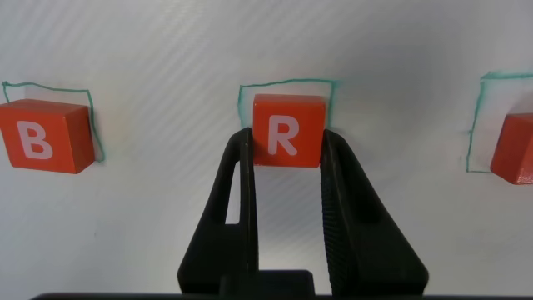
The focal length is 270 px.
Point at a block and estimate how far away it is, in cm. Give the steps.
Position in the image: (515, 148)
Edges: (511, 114), (511, 182)
Size in pixels = 182 − 114 = 68 px
Physical size ≈ 3.1 cm
Distance from the camera = focal length × physical size / size in pixels = 270 × 3.1 / 68 = 12.3 cm
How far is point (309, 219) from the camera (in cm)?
14.8
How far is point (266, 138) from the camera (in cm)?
11.6
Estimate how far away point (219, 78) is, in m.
0.12
